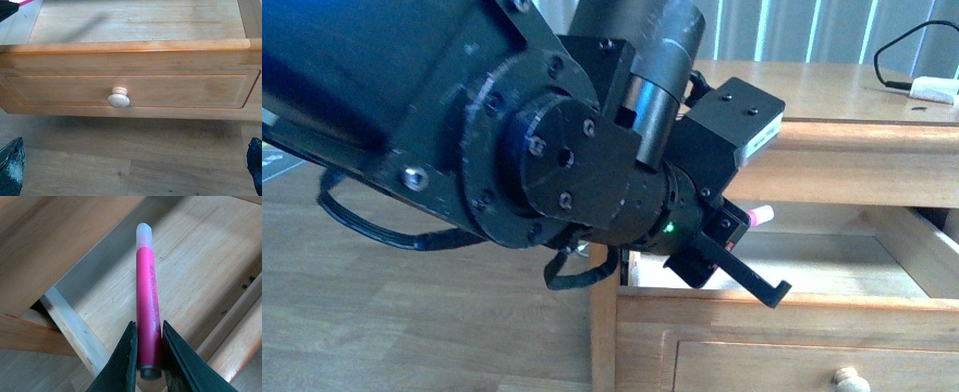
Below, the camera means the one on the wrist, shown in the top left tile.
- the round knob @ [118, 98] distance from viewpoint: 0.298 metres
